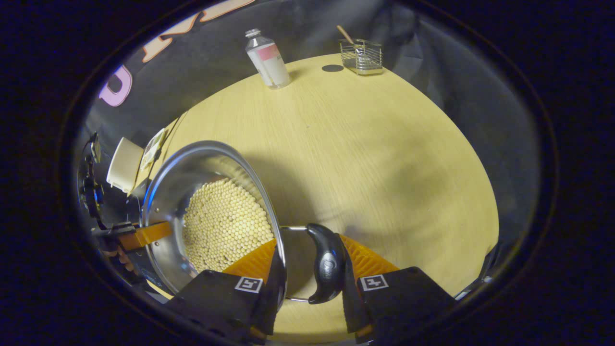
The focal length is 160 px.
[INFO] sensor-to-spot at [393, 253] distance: 142 mm.
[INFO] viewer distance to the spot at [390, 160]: 188 mm.
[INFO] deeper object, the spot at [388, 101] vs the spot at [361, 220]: The spot at [388, 101].
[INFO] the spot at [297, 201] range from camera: 192 mm.
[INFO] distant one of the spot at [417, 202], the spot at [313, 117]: The spot at [313, 117].
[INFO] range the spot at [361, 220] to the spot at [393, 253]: 64 mm.
